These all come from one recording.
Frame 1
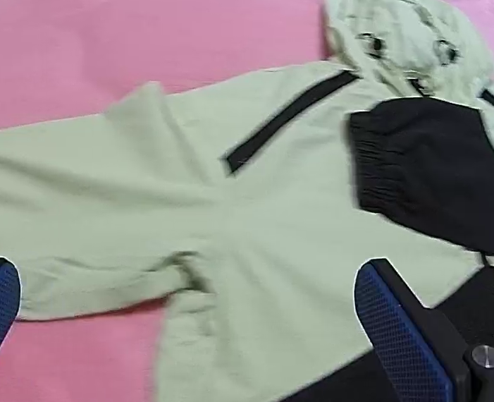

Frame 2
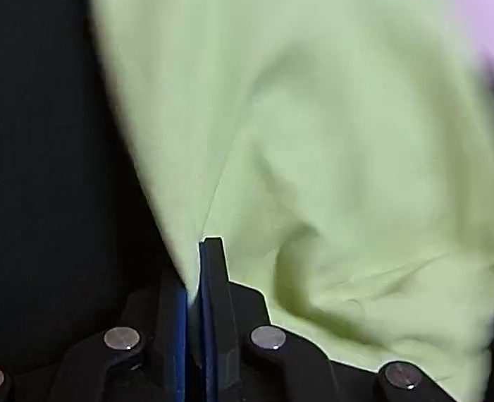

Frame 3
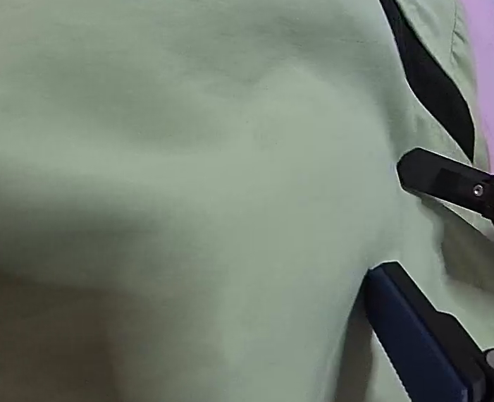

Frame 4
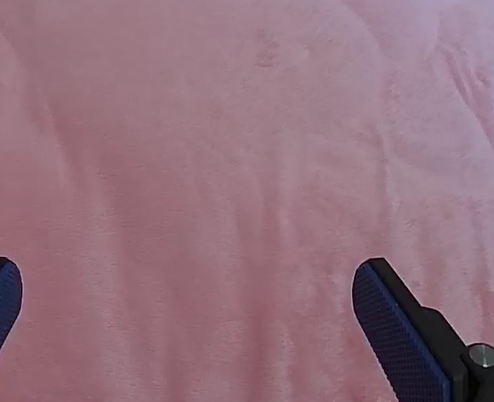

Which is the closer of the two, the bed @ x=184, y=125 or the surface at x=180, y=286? The surface at x=180, y=286
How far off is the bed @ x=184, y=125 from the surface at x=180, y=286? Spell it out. Thirteen centimetres
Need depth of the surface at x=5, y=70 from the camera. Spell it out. Thirty-three centimetres
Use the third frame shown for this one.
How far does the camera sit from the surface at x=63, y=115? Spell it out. Seven centimetres
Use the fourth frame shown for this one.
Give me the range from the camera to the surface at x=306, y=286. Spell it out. Twenty-nine centimetres
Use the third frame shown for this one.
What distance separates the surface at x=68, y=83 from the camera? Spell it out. Seven centimetres
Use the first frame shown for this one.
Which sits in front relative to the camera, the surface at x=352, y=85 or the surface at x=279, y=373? The surface at x=279, y=373
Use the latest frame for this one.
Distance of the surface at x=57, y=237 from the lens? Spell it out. Twenty-eight centimetres
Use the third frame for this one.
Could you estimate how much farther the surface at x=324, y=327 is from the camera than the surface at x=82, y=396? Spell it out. Four centimetres
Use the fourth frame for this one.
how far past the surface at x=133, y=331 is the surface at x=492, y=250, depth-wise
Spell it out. Seven centimetres
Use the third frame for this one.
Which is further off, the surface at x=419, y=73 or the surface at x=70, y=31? The surface at x=419, y=73
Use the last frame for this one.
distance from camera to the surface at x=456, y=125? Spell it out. Thirty-nine centimetres
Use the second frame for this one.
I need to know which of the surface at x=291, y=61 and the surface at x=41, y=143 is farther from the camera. The surface at x=291, y=61
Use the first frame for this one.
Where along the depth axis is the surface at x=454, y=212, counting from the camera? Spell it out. Thirty-nine centimetres
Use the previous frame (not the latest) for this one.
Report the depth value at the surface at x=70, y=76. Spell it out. Seven centimetres
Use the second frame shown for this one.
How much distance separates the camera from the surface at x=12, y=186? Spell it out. Eleven centimetres
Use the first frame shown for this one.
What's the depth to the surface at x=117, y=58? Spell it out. Forty-nine centimetres
